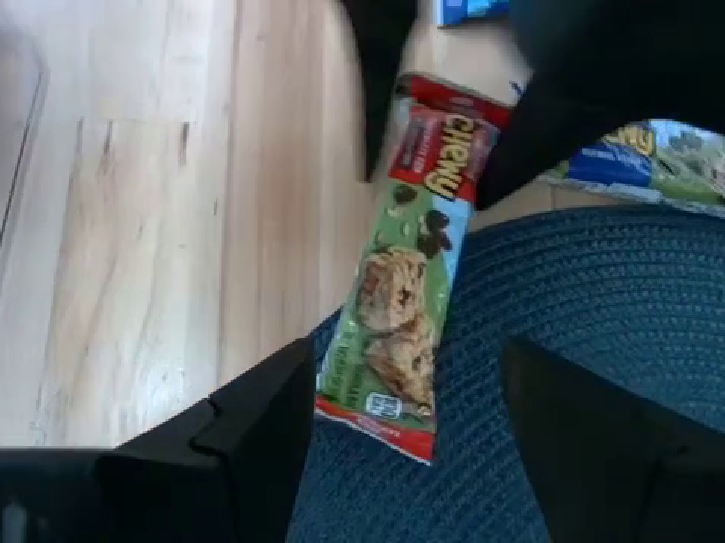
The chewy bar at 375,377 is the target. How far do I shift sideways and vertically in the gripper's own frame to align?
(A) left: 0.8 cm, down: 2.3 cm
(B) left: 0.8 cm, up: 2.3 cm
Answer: (A) left: 0.8 cm, down: 2.3 cm
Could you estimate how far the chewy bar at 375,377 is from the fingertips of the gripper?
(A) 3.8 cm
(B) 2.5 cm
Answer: (A) 3.8 cm
